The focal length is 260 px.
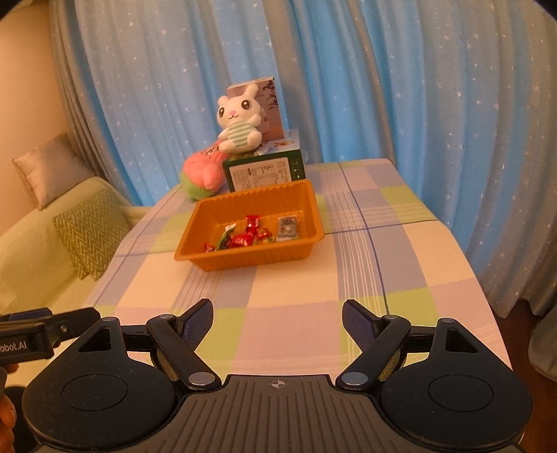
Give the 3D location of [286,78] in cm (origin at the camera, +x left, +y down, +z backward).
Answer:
(-2.7, -52.3, -72.2)

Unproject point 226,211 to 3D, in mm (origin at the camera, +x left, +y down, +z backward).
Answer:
(121, -71, -610)

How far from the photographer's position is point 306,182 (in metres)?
0.571

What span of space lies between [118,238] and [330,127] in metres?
1.206

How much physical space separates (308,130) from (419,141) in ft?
1.319

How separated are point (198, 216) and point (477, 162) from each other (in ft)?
3.055

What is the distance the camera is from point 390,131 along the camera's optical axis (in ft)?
2.365

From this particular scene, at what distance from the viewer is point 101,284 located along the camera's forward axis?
0.530 metres

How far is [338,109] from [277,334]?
0.802 m

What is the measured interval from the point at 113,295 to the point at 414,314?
1.924 ft

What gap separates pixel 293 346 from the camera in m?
0.339

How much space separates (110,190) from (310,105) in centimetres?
124.0

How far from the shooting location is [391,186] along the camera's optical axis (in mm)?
634

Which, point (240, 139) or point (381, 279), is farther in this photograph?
point (240, 139)

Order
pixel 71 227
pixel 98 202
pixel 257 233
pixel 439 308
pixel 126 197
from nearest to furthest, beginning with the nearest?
pixel 439 308
pixel 257 233
pixel 71 227
pixel 98 202
pixel 126 197

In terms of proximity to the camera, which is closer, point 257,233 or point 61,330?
point 61,330

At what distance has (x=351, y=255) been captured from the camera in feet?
1.515

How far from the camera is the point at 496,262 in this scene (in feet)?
2.898

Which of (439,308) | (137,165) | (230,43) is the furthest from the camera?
(137,165)

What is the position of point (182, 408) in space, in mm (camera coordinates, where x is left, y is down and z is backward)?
(21, 36, -45)

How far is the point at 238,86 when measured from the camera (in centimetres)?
63.7

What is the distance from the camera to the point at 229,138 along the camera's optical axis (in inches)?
24.91

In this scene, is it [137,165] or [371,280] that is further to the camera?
[137,165]
